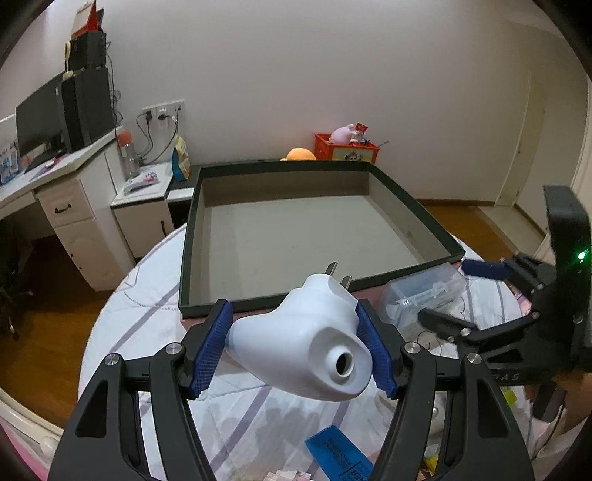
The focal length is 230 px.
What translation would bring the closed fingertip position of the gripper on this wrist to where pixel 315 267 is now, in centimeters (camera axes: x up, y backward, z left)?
(0.9, -11.1, -2.7)

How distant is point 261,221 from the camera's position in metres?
0.29

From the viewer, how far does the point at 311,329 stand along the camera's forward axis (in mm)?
71

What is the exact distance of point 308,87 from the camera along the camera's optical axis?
3.334 ft

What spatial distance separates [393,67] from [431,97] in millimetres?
408

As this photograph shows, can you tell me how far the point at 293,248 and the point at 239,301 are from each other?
127 mm

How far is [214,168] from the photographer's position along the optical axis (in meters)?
0.29

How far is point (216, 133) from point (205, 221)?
3.330 feet

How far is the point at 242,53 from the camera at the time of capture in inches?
31.97

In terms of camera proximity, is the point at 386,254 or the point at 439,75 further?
the point at 439,75

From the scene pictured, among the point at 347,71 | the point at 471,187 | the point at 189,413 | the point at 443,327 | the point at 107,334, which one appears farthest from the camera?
the point at 471,187

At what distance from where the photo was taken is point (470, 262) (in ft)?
0.58

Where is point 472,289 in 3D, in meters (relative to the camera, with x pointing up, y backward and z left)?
(-0.060, -0.224, -0.239)

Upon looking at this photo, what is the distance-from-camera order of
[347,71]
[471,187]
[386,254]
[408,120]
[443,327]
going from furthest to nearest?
[471,187], [408,120], [347,71], [386,254], [443,327]

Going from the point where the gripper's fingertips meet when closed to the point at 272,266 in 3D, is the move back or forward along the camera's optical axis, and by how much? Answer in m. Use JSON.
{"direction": "forward", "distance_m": 0.108}

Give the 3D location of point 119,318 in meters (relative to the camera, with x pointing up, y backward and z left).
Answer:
(-0.074, -0.170, 0.169)

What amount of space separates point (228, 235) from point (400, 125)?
1516mm

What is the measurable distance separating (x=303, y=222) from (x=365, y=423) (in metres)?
0.24

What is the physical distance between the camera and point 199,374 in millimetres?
64

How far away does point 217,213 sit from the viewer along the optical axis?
0.30 m

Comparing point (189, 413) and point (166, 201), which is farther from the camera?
point (166, 201)

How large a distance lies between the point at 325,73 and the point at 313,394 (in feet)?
4.39

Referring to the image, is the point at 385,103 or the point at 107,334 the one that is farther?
the point at 385,103

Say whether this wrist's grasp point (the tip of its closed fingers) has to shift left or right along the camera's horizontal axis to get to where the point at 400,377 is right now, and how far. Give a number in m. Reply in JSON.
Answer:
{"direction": "right", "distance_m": 0.037}

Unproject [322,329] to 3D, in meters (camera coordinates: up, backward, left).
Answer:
(-0.028, -0.071, -0.010)

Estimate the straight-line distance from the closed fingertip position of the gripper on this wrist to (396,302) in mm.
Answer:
85

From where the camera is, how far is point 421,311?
148 mm
